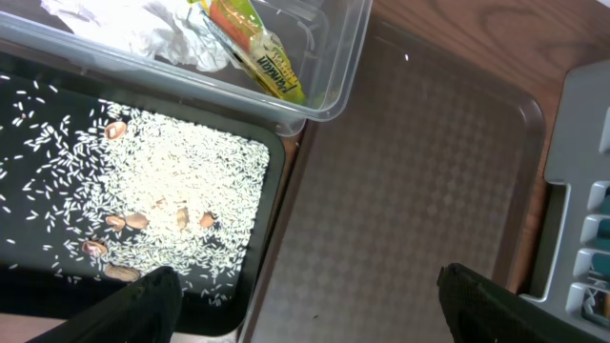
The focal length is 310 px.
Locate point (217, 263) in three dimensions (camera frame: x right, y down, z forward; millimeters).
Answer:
(-87, 89, 300)

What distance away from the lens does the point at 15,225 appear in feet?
0.85

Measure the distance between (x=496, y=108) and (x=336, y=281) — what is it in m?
0.29

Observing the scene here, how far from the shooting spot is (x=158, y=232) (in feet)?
0.94

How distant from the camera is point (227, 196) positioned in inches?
11.92

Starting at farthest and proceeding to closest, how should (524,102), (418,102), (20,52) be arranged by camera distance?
(524,102) > (418,102) > (20,52)

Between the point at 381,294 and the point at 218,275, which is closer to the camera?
the point at 218,275

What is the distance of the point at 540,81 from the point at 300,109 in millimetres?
383

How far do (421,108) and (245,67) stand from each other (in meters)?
0.21

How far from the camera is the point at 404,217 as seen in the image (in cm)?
35.5

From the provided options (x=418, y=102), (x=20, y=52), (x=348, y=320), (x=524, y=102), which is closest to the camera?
(x=20, y=52)

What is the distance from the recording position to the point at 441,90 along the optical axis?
370mm

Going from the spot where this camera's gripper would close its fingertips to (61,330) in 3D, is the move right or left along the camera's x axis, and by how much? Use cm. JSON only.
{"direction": "left", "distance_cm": 4.7}

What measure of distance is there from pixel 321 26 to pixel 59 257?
32.7 cm

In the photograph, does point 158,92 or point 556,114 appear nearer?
point 158,92

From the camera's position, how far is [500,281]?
38.6 centimetres

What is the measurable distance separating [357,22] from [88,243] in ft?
0.96

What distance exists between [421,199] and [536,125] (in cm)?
19.2

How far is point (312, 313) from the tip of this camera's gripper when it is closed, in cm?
25.8

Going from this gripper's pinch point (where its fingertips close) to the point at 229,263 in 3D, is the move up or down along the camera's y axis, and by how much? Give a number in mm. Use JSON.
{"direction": "down", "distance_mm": 56}

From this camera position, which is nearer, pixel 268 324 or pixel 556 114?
pixel 268 324

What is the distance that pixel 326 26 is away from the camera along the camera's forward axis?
31.8 cm

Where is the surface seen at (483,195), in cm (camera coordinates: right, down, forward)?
(22.0, 3.0, 38.5)

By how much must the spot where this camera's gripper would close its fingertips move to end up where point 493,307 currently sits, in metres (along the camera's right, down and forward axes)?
(0.042, -0.004, -0.027)

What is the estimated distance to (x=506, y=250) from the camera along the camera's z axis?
389mm

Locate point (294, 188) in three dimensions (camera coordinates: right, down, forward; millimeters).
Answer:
(-14, 16, 318)

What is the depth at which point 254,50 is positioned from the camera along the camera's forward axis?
0.970 ft
